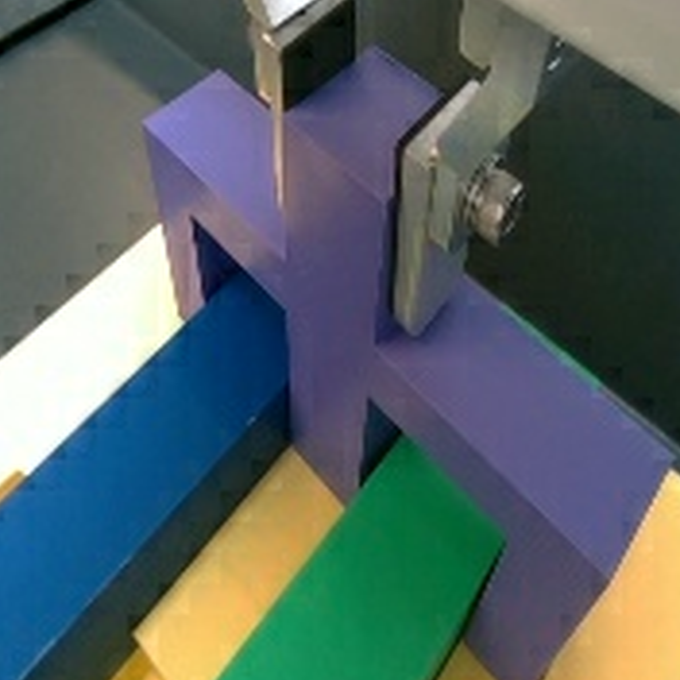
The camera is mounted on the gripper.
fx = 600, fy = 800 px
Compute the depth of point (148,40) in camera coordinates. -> About 417 mm
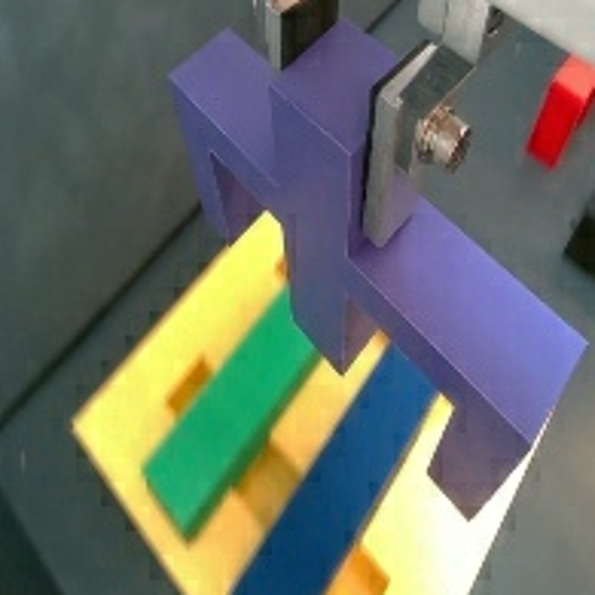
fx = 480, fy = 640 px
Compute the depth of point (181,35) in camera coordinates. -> About 416 mm
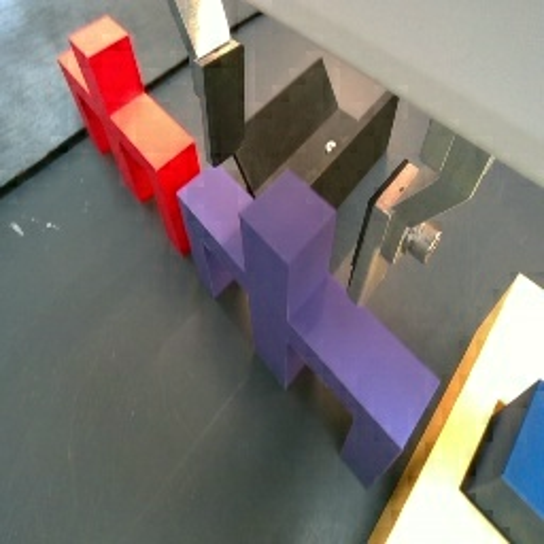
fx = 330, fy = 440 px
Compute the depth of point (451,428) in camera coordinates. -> About 146 mm
